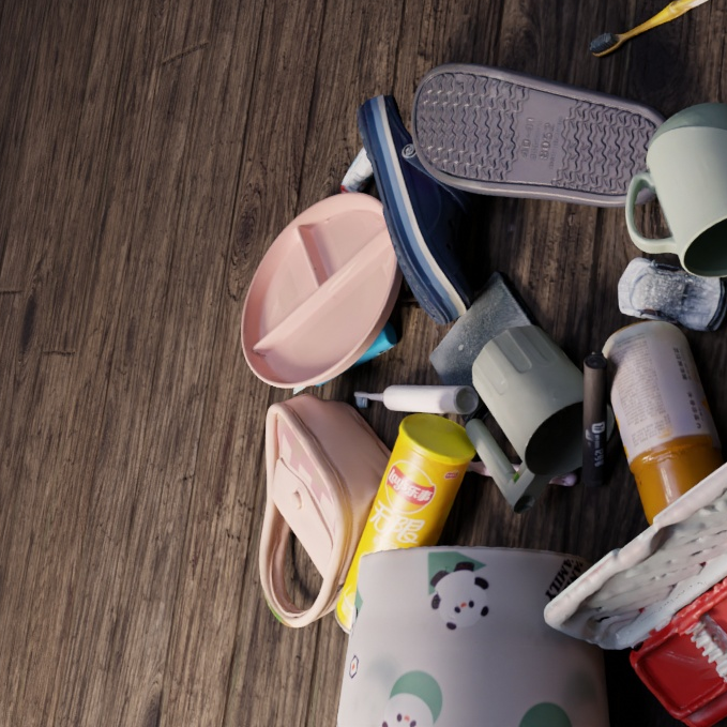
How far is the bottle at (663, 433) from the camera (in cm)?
71.4
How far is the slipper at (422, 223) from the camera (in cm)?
95.8
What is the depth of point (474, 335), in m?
0.910
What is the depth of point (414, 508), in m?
0.864
